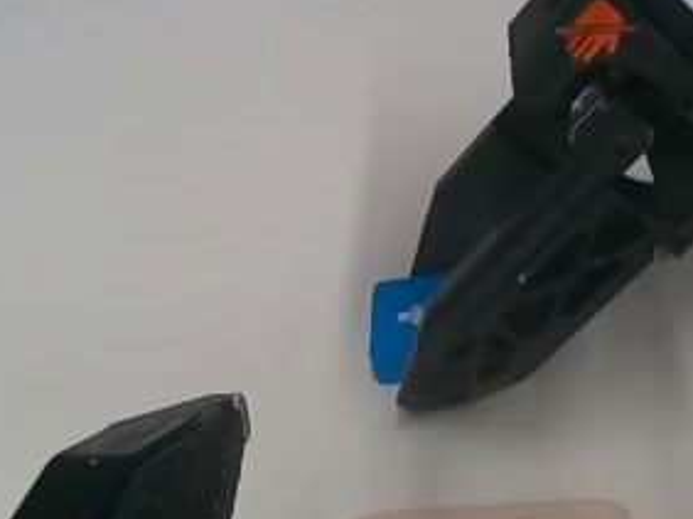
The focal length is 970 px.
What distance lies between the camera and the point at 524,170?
241 mm

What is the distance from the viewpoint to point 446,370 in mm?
222

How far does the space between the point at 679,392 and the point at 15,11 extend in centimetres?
42.7

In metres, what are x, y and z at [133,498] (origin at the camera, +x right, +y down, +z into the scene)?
(-0.016, 0.019, 0.077)

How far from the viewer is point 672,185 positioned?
0.201 meters

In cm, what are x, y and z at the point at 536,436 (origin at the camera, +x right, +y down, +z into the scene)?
(4.8, 4.5, 23.9)

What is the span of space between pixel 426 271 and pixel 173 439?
0.166m

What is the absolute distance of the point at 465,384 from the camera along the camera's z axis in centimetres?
22.6

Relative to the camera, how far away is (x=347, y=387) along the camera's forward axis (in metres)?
0.265

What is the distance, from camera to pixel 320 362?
0.274 metres

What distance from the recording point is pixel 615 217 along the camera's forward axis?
0.656ft

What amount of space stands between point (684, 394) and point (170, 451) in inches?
7.28

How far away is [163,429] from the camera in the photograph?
90 mm

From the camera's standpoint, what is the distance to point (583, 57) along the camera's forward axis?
0.657ft

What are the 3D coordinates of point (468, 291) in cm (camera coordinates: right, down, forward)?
(2.7, 0.7, 21.3)
